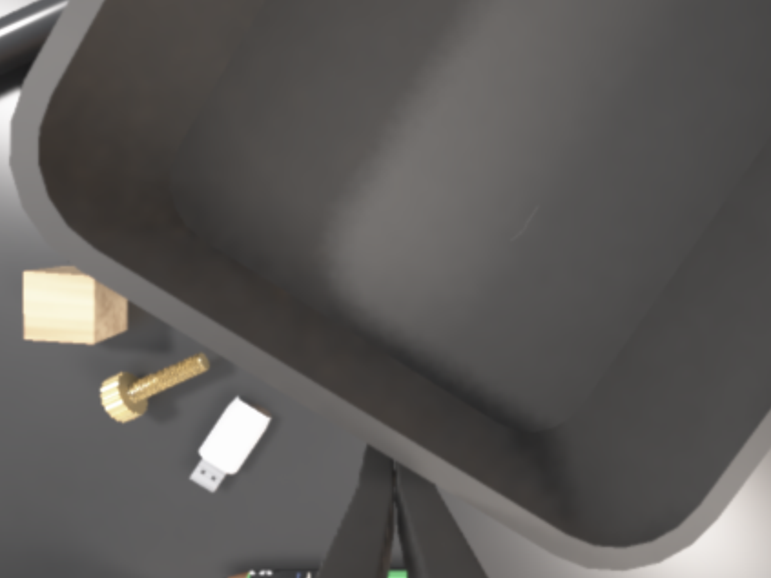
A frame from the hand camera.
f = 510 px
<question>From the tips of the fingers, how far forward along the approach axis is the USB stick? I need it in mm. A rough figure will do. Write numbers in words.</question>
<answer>forty-seven millimetres</answer>
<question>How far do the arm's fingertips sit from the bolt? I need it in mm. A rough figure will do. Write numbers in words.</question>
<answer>one hundred thirteen millimetres</answer>
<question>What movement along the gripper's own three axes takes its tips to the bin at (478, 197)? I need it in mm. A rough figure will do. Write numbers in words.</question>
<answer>thirty-seven millimetres right; ninety millimetres up; fifty-two millimetres forward</answer>
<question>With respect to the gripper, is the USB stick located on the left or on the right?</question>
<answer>left</answer>
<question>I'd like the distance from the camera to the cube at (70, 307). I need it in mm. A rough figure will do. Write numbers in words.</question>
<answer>one hundred ninety millimetres</answer>
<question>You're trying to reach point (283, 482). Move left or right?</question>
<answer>left</answer>
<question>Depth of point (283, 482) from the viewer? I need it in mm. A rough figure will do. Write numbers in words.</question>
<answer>two hundred twenty-seven millimetres</answer>
